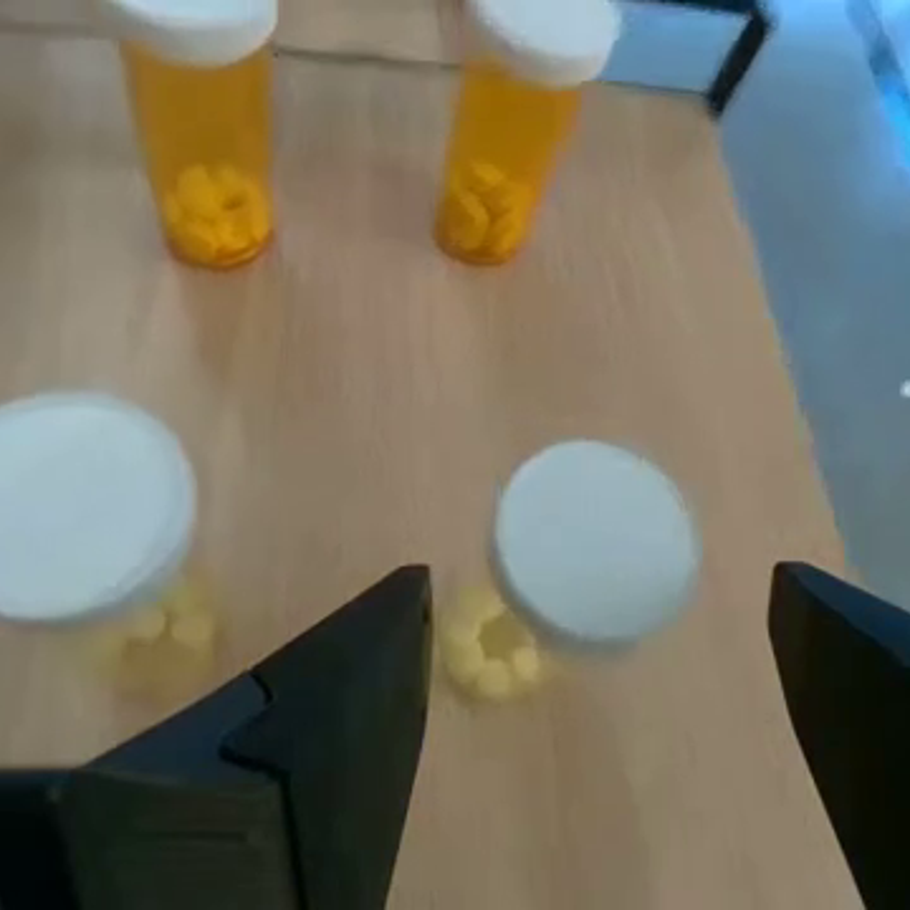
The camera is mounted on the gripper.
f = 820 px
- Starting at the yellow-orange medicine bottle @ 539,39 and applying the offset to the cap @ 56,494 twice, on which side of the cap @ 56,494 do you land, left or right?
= left
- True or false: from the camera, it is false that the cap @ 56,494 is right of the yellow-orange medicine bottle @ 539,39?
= true
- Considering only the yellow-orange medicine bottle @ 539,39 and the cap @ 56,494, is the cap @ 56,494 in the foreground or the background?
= the foreground
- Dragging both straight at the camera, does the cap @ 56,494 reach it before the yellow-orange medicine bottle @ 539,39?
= yes
